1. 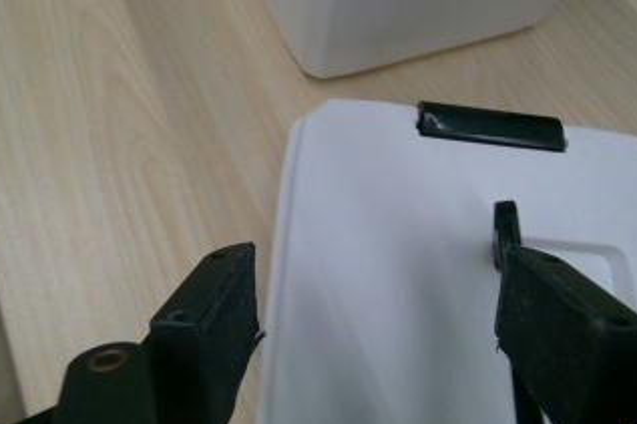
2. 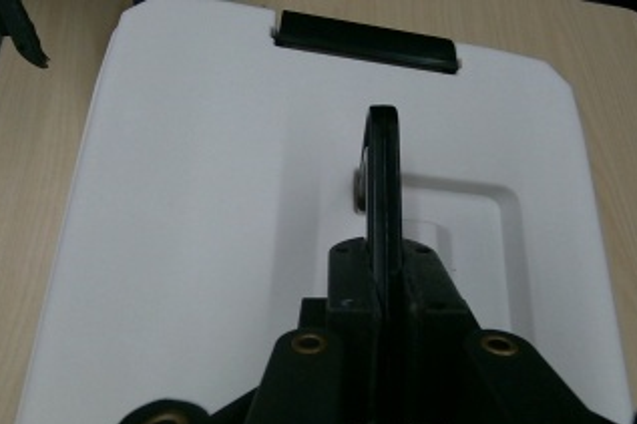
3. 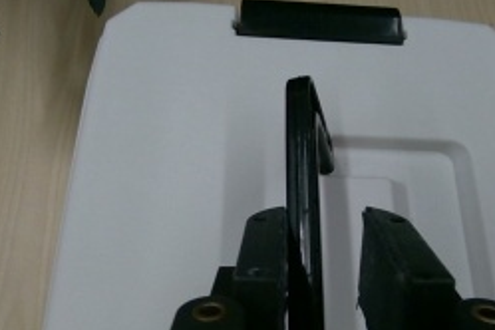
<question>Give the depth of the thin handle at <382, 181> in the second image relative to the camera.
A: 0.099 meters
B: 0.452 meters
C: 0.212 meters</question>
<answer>A</answer>
